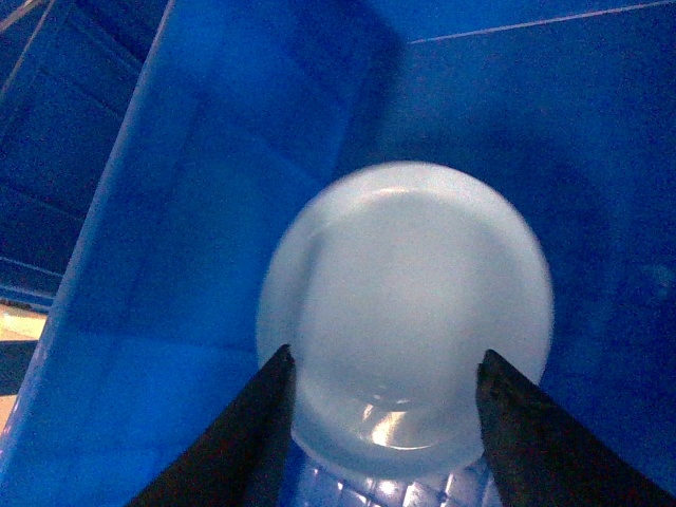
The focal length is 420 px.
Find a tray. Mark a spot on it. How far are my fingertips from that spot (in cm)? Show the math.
Where the fingertips would meet: pixel (383, 358), depth: about 10.1 cm
Tray: pixel (407, 306), depth: about 28.1 cm
Ahead = object depth - fingertip depth = 28.1 - 10.1 = 18.0 cm
Right of the fingertips: about 3.2 cm
Down from the fingertips: about 0.7 cm
Straight-line distance = sqrt(ahead^2 + right^2 + down^2) = sqrt(18.0^2 + 3.2^2 + 0.7^2) = 18.3 cm
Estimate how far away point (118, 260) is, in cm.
21.8
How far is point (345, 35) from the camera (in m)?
0.326
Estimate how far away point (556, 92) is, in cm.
27.7
